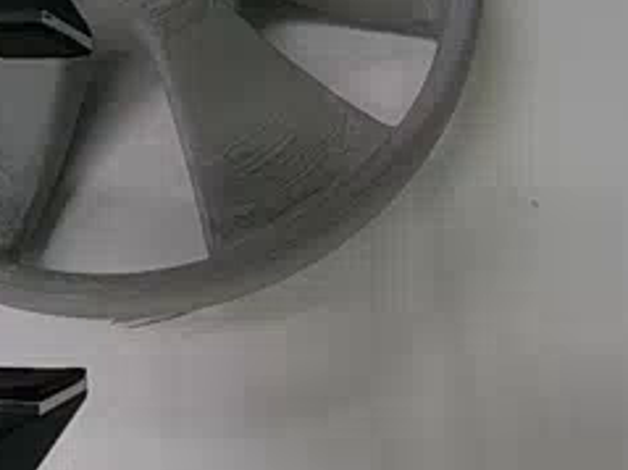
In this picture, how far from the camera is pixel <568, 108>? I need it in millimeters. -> I'd say 259 mm.
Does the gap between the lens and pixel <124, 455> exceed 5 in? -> Yes
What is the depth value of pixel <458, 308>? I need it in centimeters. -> 24.3 cm.
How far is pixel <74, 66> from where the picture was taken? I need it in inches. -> About 9.4 in.
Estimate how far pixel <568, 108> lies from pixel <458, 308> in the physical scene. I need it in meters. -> roughly 0.109 m
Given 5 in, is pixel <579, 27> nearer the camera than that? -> No
